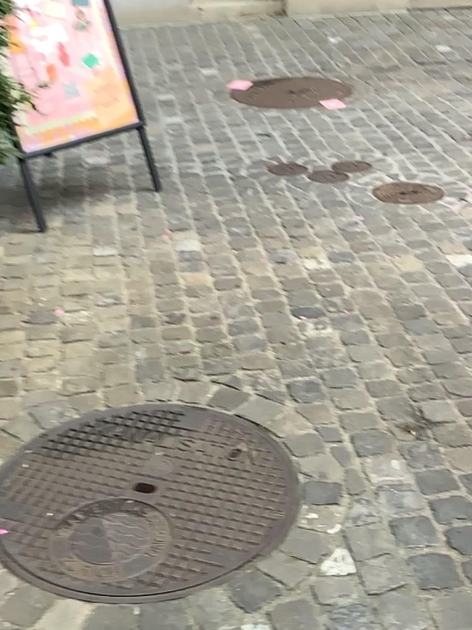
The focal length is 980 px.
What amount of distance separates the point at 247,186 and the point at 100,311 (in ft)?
4.21

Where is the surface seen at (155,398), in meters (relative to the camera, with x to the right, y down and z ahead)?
(-0.22, 0.23, 2.73)

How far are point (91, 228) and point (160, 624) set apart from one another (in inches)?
86.9

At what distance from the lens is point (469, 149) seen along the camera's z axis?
464cm

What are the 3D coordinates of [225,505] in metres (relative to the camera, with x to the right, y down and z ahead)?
(-0.02, 0.43, 2.31)

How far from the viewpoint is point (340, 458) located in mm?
2452

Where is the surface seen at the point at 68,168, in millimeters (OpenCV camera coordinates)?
(-774, -677, 4517)

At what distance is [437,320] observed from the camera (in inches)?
121

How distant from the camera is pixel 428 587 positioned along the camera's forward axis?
2.03 meters

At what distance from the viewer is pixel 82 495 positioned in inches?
92.4

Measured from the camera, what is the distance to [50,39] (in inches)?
145

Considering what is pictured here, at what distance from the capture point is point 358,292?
10.8 feet

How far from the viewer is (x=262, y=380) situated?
2803 millimetres

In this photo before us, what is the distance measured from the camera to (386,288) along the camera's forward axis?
3.30 metres
